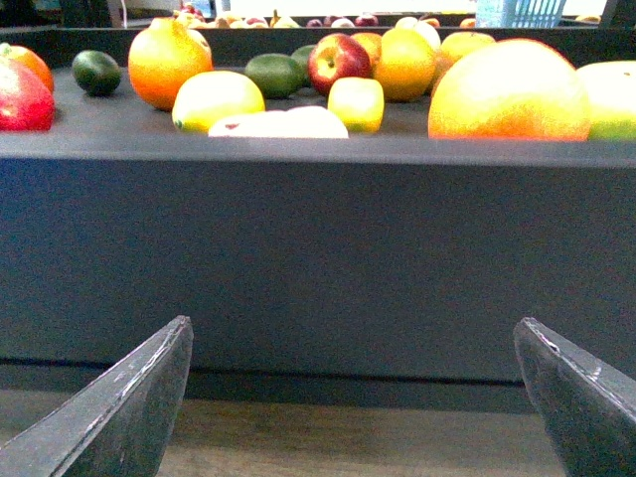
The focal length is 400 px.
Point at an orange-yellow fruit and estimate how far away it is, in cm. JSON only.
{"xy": [511, 89], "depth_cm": 21.0}
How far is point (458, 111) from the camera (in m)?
0.226
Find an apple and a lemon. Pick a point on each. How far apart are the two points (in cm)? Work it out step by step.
Apple: at (339, 57), depth ≈ 47.0 cm
Lemon: at (211, 96), depth ≈ 35.3 cm
Gap in the image plane ≈ 15.1 cm
Depth gap = 47.0 − 35.3 = 11.7 cm
Straight-line distance = √(gap in the image plane² + depth gap²) = √(15.1² + 11.7²) = 19.1 cm
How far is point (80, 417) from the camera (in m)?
0.064
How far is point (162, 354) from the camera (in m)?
0.082
